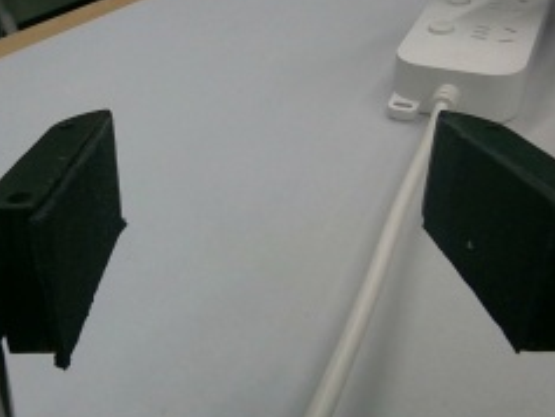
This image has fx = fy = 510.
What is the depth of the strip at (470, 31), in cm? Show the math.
Real size ~ 7.5 cm
Edges: (419, 15), (536, 52)
Size in pixels = sqrt((536 - 419)**2 + (52 - 15)**2) = 123 px
Distance from the camera = focal length * real size / size in pixels = 510 * 7.5 / 123 = 31.1 cm
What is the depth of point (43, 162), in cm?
8.7
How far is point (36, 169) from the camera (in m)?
0.084
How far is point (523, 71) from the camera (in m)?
0.259
